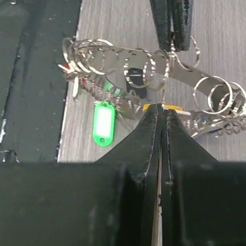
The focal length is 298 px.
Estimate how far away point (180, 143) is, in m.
0.10
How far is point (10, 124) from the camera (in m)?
0.31
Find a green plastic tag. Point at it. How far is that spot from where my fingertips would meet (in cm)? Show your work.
Where the fingertips would meet: pixel (161, 115), depth ≈ 14.9 cm
Green plastic tag: pixel (102, 123), depth ≈ 30.6 cm
Forward = object depth − fingertip depth = 30.6 − 14.9 = 15.7 cm
Right of the fingertips ≈ -6.4 cm
Down from the fingertips ≈ 2.7 cm
Total distance = √(forward² + right² + down²) = √(15.7² + (-6.4)² + 2.7²) = 17.2 cm
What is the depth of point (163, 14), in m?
0.14
